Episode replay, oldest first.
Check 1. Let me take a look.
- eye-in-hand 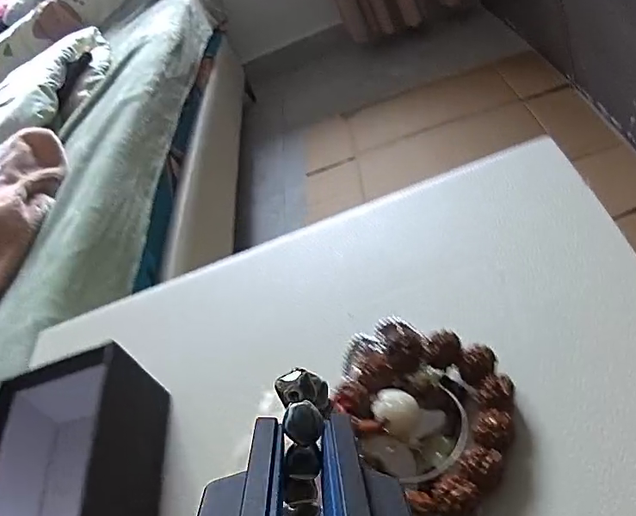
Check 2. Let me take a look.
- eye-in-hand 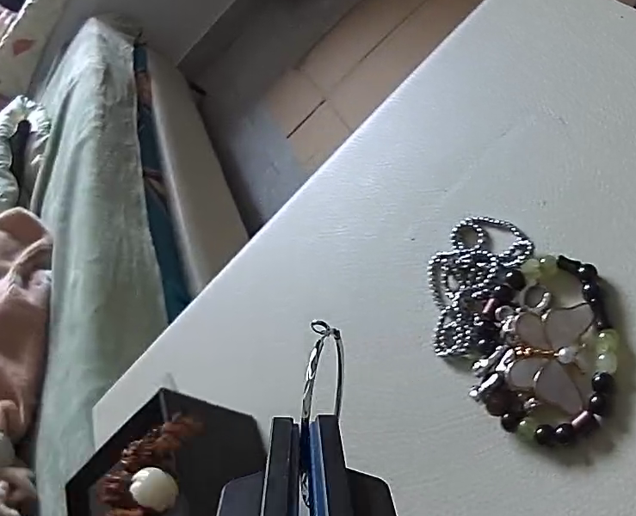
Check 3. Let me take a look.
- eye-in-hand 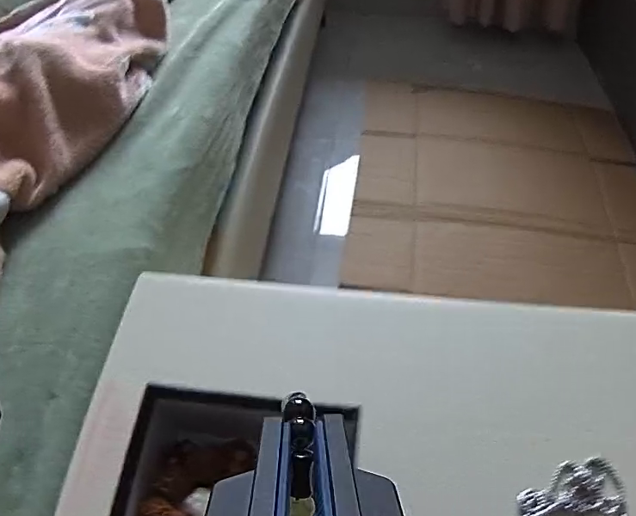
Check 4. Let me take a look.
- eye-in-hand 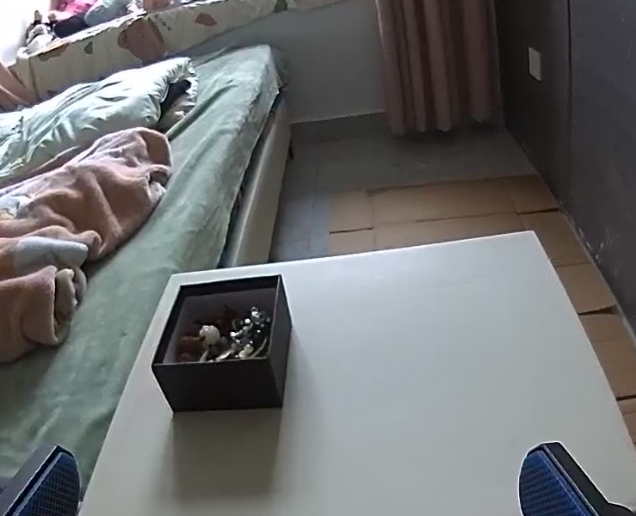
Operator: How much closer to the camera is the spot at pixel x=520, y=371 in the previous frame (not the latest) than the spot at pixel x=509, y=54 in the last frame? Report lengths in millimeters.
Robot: 1347 mm.
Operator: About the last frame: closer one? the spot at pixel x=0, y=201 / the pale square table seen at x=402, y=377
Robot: The pale square table seen at x=402, y=377.
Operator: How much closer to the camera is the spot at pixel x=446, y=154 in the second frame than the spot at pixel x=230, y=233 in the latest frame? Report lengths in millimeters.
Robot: 798 mm.
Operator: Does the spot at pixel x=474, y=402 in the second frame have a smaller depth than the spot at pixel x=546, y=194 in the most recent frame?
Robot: Yes.
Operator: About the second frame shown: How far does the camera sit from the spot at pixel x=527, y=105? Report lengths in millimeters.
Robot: 220 mm.
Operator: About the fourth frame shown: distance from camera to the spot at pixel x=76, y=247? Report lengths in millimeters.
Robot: 637 mm.
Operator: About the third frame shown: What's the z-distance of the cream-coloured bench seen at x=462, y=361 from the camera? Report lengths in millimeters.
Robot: 303 mm.
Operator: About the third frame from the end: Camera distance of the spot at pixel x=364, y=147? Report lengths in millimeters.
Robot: 286 mm.
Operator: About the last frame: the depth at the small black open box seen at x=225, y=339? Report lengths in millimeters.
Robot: 471 mm.
